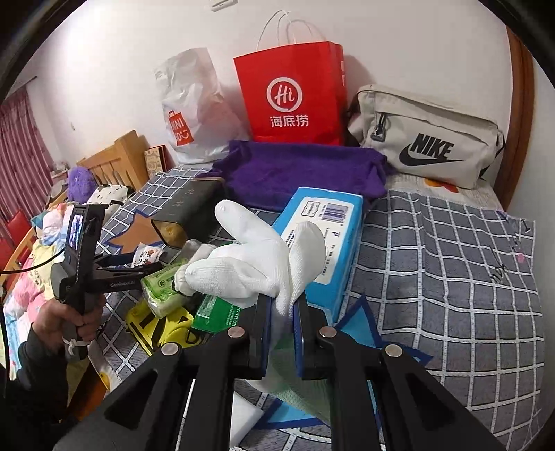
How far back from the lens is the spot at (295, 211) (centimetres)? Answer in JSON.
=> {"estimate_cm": 25}
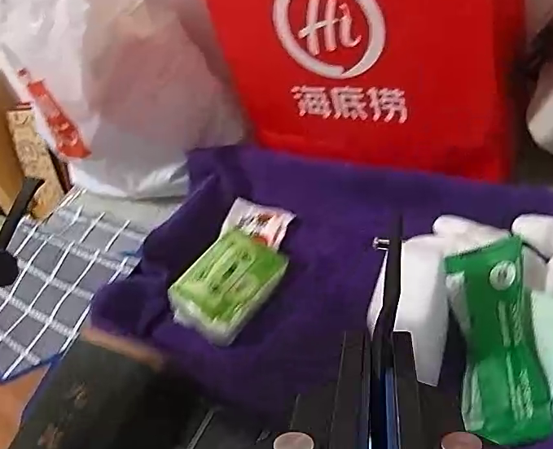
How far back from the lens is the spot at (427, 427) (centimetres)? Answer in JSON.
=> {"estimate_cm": 8}
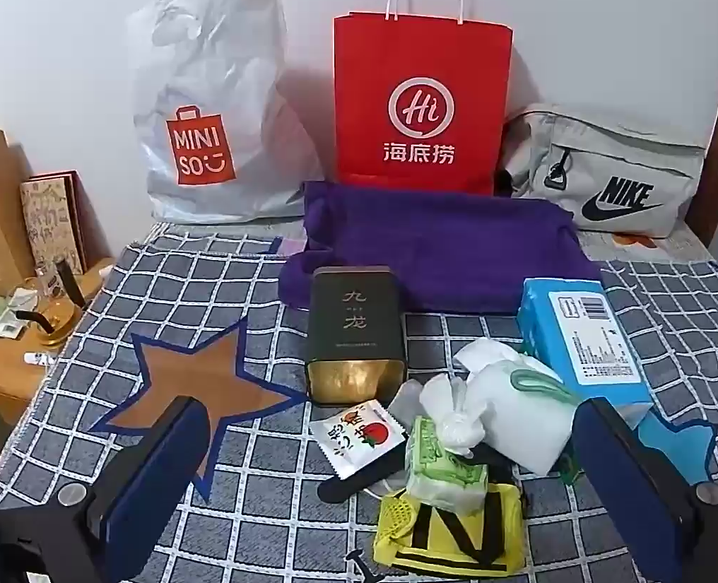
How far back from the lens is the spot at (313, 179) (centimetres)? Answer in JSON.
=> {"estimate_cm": 59}
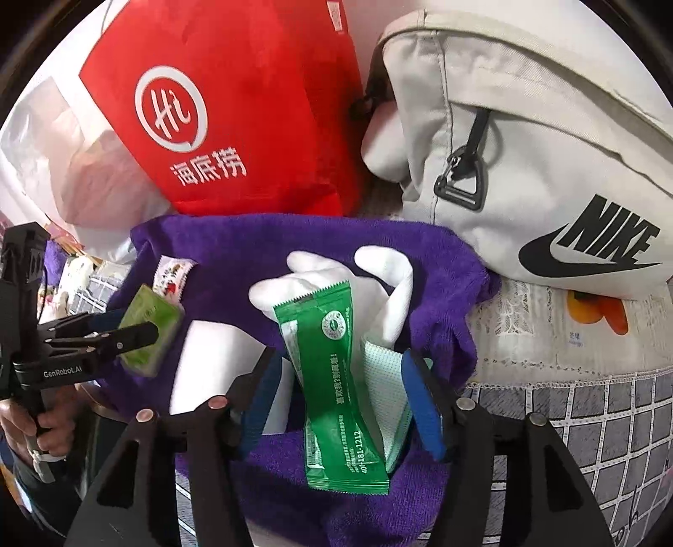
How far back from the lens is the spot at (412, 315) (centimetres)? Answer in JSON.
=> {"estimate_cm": 15}
